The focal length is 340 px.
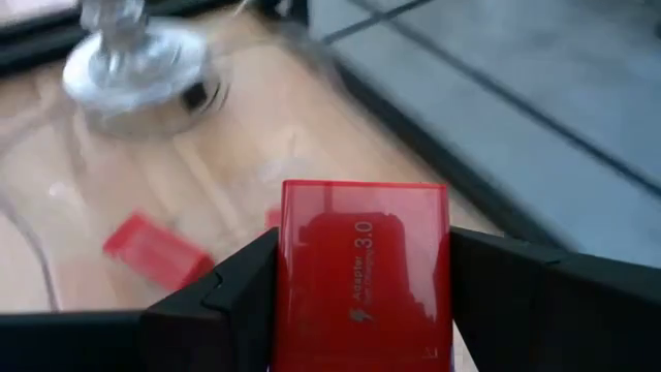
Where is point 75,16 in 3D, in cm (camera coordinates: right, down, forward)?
(-29.5, -19.8, 38.9)

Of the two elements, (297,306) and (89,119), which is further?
(89,119)

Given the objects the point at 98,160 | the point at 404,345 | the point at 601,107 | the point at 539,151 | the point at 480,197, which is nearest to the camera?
the point at 404,345

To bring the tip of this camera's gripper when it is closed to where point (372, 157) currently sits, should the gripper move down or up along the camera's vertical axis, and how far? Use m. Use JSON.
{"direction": "up", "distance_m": 0.043}

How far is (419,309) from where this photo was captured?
8.1 cm

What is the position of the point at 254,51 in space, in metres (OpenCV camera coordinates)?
(-0.083, -0.151, 0.377)

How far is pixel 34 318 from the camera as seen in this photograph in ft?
0.114

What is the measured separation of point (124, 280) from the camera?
22.9cm

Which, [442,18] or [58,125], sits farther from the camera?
[442,18]

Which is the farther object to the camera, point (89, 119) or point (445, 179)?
point (89, 119)

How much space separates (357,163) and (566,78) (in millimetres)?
1938

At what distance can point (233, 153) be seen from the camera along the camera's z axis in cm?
29.4

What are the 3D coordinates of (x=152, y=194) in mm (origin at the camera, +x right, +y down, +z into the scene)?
(-142, 7, 269)

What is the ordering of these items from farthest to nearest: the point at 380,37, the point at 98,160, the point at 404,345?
1. the point at 380,37
2. the point at 98,160
3. the point at 404,345

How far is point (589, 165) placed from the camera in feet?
4.660

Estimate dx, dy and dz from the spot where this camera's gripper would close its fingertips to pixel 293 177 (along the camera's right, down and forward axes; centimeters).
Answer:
(-4.0, -2.5, 17.1)

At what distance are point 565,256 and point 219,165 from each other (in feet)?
0.866

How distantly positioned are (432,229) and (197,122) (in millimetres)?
282

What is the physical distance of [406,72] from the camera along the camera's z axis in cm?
175.6

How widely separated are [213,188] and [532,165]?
4.904 feet

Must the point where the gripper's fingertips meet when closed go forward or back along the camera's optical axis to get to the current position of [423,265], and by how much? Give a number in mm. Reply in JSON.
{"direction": "back", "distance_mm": 25}

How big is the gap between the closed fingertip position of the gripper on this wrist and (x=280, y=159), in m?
0.194

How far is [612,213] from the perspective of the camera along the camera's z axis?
129.2 cm

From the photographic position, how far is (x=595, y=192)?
134.3 cm

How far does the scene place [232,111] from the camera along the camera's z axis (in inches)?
12.75

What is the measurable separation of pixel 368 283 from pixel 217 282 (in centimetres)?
3.5

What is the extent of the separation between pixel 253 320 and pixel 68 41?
1.434 ft
